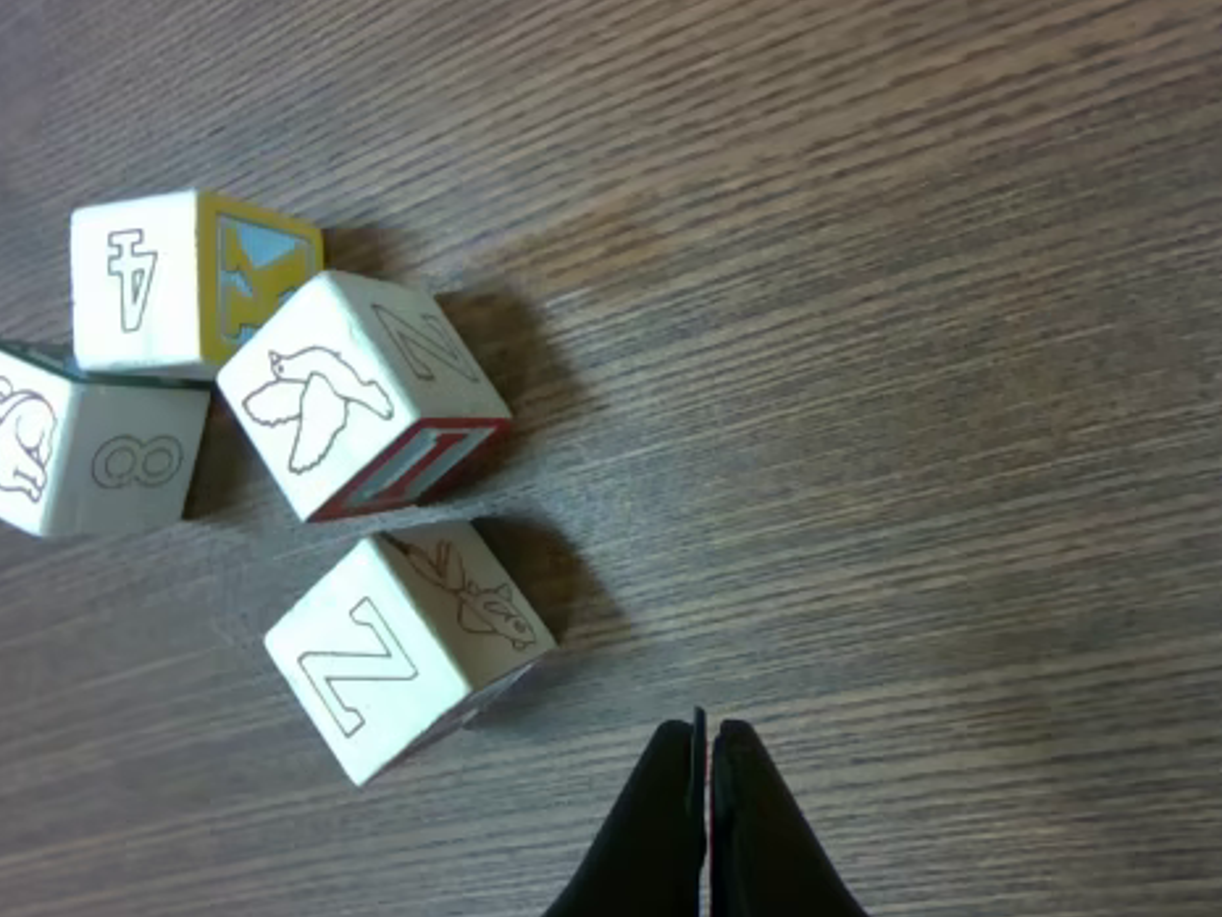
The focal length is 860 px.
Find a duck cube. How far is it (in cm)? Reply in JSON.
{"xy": [374, 395], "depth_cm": 13.3}
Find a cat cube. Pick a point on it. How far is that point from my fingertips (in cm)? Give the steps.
Where the fingertips would meet: at (705, 760), depth ≈ 9.5 cm
Cat cube: at (67, 437), depth ≈ 15.4 cm
Ahead = object depth − fingertip depth = 15.4 − 9.5 = 5.9 cm
Right of the fingertips ≈ -11.6 cm
Down from the fingertips ≈ -3.7 cm
Total distance = √(ahead² + right² + down²) = √(5.9² + (-11.6)² + (-3.7)²) = 13.5 cm
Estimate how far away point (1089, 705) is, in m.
0.131
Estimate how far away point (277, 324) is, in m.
0.138
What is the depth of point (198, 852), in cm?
18.6
